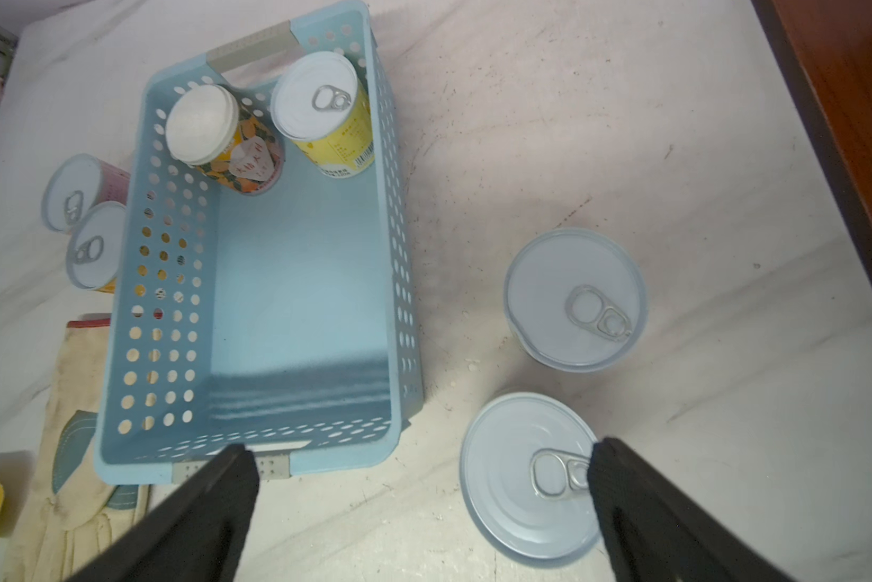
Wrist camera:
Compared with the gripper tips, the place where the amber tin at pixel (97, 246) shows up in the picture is higher.
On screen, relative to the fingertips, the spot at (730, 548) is lower.
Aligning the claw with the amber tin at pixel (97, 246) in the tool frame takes 0.285 meters left and 0.044 meters down.
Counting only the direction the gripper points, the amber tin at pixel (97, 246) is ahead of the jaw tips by 0.218 meters.
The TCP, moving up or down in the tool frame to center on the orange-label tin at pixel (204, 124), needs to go 0.048 meters up.
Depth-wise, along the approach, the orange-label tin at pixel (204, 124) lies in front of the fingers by 0.237 meters.
